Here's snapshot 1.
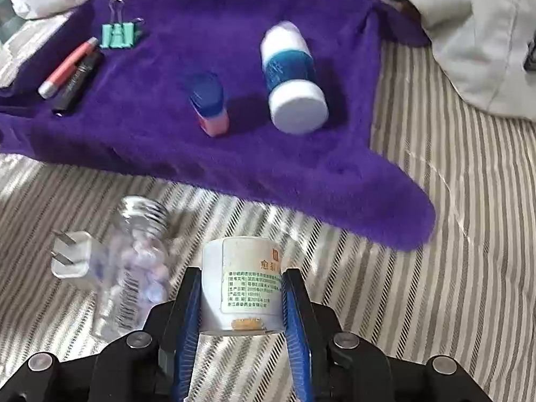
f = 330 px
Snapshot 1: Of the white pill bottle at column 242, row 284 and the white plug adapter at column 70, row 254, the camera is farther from the white plug adapter.
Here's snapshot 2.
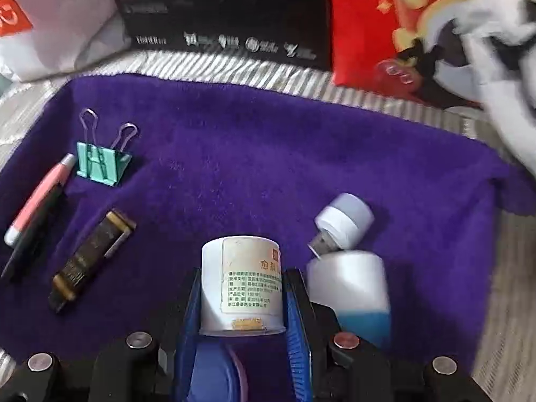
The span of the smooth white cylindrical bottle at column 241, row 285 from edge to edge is 27mm.
